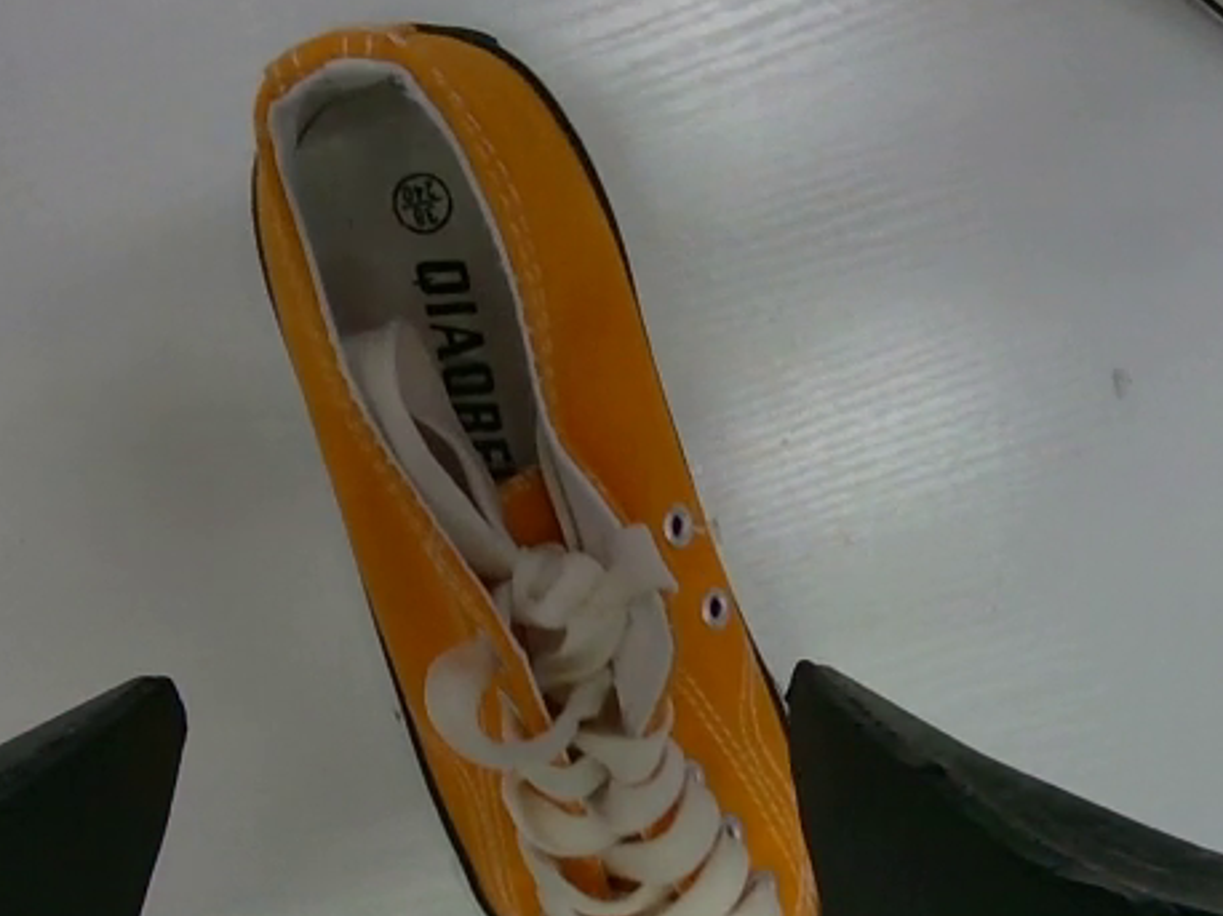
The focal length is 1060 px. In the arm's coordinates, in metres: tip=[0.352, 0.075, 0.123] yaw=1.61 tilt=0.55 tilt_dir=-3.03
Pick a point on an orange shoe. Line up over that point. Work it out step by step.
Orange shoe: pixel (540, 714)
Going straight down, the gripper lands at: (495, 618)
Offset right in the image ≈ 0.007 m
Offset up in the image ≈ -0.016 m
Image right, in the arm's axes = (cos(yaw), sin(yaw)) = (cos(1.61), sin(1.61)) = (-0.039, 0.999)
Image up, in the arm's axes = (-sin(yaw), cos(yaw)) = (-0.999, -0.039)
Move = offset right · image right + offset up · image up = 0.007 · (-0.039, 0.999) + (-0.016) · (-0.999, -0.039) = (0.016, 0.008) m
New position = tip + move = (0.352, 0.075) + (0.016, 0.008) = (0.368, 0.083) m
Distance to move = √(0.016² + 0.008²) = 0.018 m
Lined up before moving (within 0.02 m)? 0.018 < 0.02, so yes
